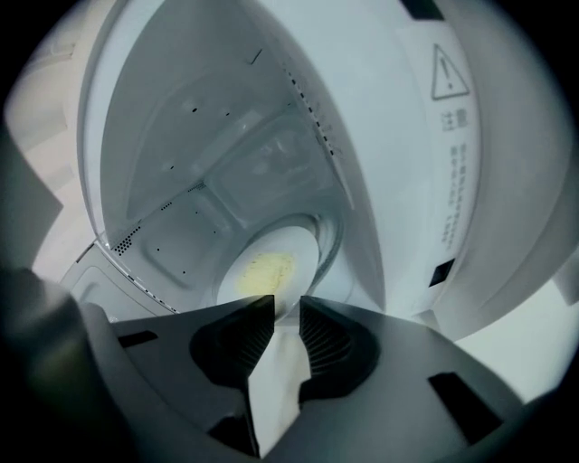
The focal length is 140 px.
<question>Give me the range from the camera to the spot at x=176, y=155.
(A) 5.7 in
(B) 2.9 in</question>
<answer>A</answer>
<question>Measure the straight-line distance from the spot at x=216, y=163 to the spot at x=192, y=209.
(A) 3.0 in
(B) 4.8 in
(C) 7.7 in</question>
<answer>B</answer>
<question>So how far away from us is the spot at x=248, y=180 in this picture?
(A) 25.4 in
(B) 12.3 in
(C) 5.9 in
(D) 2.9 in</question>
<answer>B</answer>
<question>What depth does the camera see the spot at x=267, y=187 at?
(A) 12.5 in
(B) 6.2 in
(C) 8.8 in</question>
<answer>A</answer>
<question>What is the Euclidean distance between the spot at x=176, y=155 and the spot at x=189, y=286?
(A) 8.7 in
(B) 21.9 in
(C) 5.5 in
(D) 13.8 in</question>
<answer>A</answer>
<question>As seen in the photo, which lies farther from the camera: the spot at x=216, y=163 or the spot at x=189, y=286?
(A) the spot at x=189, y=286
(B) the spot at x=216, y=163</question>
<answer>B</answer>
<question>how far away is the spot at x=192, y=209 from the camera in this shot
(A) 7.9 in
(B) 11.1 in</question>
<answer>B</answer>
